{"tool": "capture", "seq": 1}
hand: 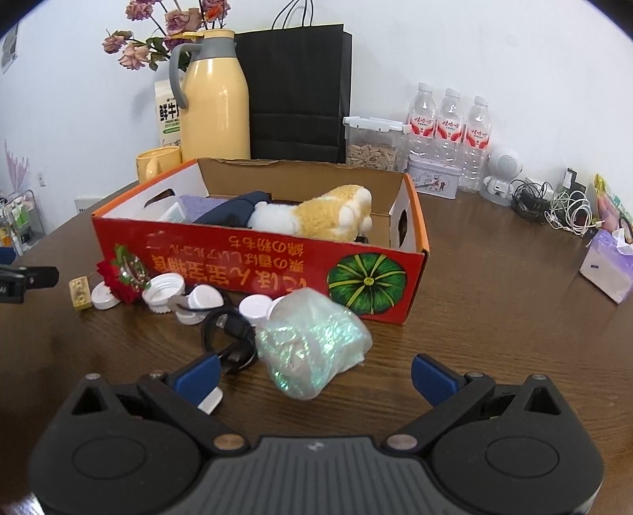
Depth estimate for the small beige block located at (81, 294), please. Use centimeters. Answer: approximately 22.7 cm
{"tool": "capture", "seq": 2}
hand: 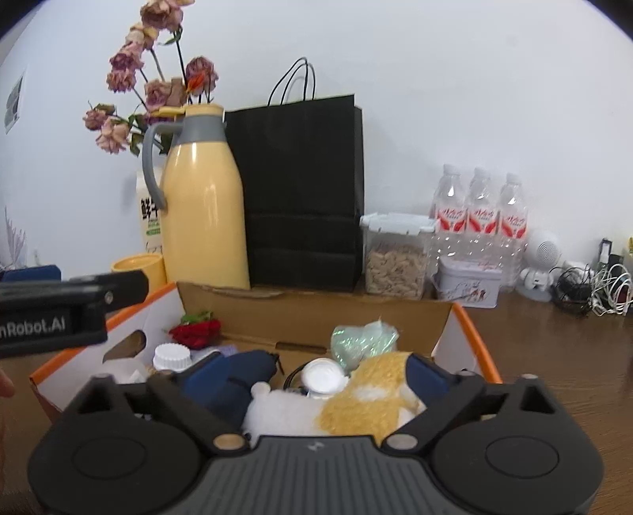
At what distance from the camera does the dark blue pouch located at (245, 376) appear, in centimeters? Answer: approximately 21.0 cm
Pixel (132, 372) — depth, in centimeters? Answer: approximately 19.0 cm
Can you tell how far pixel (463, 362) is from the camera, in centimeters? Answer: approximately 22.1 cm
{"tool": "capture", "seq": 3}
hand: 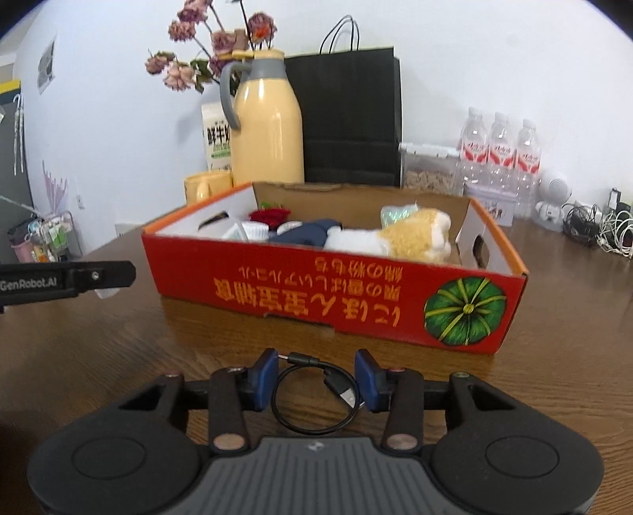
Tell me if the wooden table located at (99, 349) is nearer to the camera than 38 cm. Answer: yep
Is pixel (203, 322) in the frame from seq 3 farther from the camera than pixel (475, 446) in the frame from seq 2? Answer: yep
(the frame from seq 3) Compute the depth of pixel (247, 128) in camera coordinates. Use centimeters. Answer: approximately 45.2 cm
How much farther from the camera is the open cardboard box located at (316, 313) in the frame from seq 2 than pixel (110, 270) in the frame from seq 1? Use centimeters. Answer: 9.8 cm
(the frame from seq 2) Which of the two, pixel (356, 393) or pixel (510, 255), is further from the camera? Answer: pixel (510, 255)
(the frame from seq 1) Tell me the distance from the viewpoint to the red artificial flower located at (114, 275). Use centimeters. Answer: approximately 21.6 cm
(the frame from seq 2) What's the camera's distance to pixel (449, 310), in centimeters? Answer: approximately 28.3 cm
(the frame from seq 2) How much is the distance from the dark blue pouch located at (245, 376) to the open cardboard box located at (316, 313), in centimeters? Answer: approximately 12.3 cm
